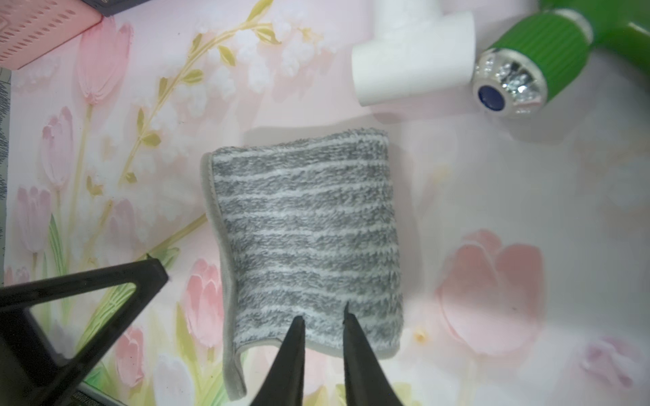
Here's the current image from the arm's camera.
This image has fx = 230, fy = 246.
Find the left/right offset of the green tap relative to the tips of the gripper. Answer in a sentence.

That's 94 mm right.

Find the left/right offset of the white pipe tee relative to the tips of the gripper. Answer in a sentence.

That's 46 mm right.

How far does the hand have to reach forward to get level with the white pipe tee? Tell me briefly.

About 75 mm.

For alignment with the white pipe tee, how much vertical motion in the tool frame does the gripper need? Answer in a sentence.

Offset is 96 mm up.

Could you estimate how far the green tap is from the camera? Tell me briefly.

About 98 mm.

